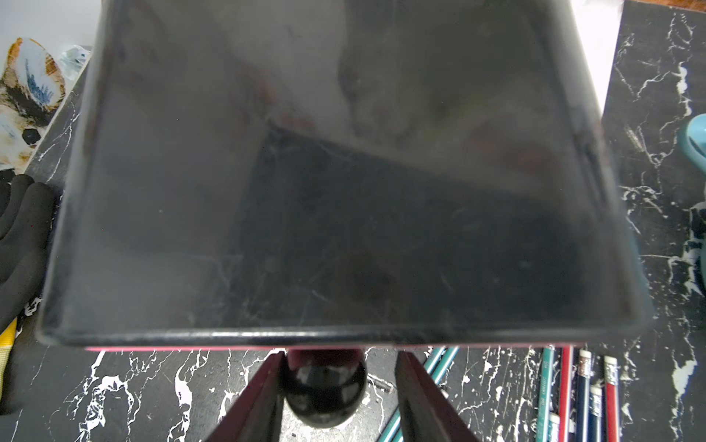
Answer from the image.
which way to nudge the arm for the red pencil at column 564, row 415, left or right
Right, as far as I can tell.
In the gripper frame, what's the up/down move from the current aim to the red pencil at column 564, row 415 (centimeters)?
Shift 13.0 centimeters down to line up.
